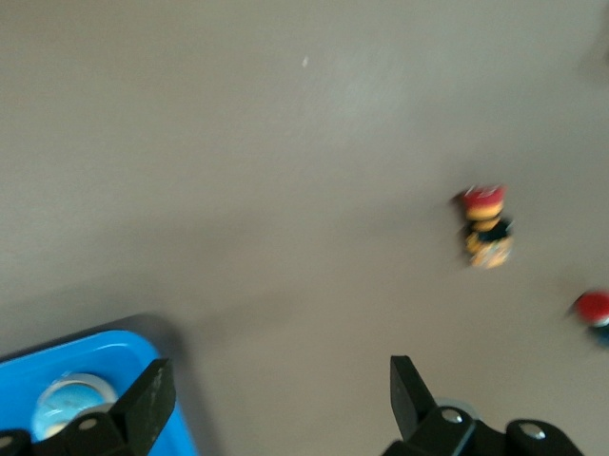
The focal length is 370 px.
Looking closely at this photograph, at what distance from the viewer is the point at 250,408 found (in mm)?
385

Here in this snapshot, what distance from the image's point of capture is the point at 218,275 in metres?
0.358

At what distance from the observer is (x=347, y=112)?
0.352 m

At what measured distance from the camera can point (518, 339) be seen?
0.423 m

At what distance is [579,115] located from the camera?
38.9 centimetres

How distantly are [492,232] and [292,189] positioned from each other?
20.4 centimetres

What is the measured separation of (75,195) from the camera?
0.326m

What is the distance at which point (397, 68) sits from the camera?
0.353m

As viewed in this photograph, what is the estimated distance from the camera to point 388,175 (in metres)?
0.368

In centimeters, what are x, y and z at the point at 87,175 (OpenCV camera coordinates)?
(-19.5, -4.8, 32.5)

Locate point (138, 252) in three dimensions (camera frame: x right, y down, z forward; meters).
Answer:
(-0.157, 0.021, 0.342)

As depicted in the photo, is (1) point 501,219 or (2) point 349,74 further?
(1) point 501,219

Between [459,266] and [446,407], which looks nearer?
[446,407]

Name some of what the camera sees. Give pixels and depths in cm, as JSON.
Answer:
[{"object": "bell", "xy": [64, 401], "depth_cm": 32.0}]

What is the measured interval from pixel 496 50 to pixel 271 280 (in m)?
0.321

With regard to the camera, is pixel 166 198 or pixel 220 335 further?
pixel 220 335

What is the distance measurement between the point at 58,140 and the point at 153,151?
7.9 centimetres

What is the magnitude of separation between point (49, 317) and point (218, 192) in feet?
0.638
